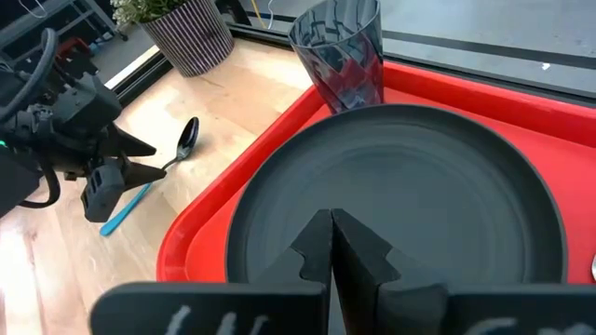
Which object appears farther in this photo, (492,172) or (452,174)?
(452,174)

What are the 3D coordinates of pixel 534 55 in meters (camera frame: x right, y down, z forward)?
(1.131, -0.545, 1.432)

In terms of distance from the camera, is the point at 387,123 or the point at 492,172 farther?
the point at 387,123

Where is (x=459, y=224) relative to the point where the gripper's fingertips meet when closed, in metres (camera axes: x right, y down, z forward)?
(0.114, 0.025, 0.124)

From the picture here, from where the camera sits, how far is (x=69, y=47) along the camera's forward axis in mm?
3317

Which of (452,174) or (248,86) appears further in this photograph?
(248,86)

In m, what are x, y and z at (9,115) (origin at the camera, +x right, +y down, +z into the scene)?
(-0.259, -0.047, 0.266)

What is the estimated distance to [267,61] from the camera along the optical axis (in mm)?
503

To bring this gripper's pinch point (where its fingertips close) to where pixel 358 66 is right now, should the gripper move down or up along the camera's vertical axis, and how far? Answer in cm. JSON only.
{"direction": "up", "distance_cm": 11.3}

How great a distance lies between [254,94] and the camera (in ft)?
1.516

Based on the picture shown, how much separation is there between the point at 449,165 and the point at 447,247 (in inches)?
2.82

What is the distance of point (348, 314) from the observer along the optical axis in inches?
3.14

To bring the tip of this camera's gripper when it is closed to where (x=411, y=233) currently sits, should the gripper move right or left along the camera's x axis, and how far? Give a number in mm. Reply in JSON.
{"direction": "right", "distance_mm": 81}

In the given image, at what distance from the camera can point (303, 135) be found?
319 mm

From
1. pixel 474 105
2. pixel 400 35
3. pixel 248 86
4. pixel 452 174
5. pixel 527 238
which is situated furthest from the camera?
pixel 400 35

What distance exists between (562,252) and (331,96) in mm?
224

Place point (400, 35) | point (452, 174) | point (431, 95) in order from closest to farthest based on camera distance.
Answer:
1. point (452, 174)
2. point (431, 95)
3. point (400, 35)

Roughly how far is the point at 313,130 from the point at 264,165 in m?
0.063

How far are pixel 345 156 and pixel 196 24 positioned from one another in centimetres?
36.8

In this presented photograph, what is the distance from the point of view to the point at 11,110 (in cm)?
26.4

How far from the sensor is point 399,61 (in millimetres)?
364

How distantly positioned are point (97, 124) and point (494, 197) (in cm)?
38.0

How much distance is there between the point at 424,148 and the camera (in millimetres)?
276

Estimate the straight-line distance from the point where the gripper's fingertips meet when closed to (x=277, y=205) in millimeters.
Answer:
198

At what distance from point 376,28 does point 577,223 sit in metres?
0.215

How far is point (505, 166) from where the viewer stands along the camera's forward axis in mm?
223

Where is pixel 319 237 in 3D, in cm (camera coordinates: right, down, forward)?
(0.5, 1.8, 7.9)
